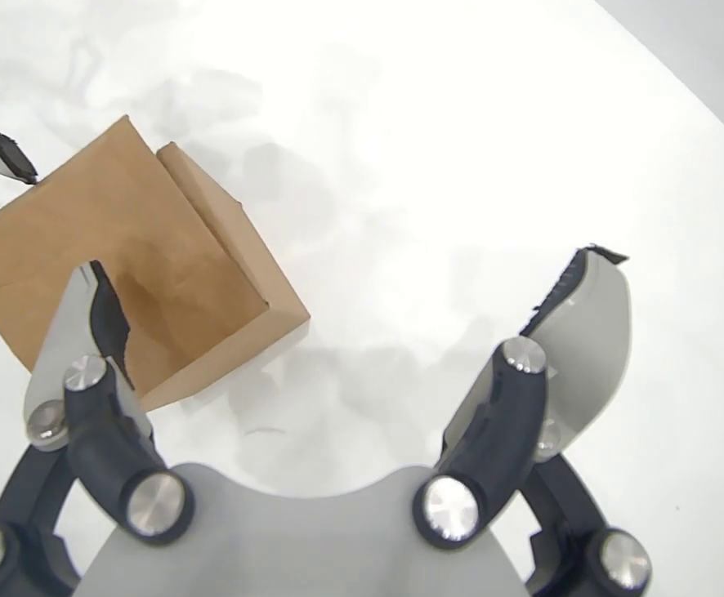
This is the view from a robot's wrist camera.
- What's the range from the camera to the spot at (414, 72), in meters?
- Roughly 0.227 meters.
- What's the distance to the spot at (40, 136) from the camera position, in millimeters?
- Roughly 240 millimeters.
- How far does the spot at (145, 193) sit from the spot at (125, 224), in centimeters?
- Roughly 1.1 centimeters.
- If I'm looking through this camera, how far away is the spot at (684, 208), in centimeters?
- Roughly 21.1 centimeters.
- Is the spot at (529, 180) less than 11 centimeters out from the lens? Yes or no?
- No.
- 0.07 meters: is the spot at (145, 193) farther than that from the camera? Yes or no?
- Yes.
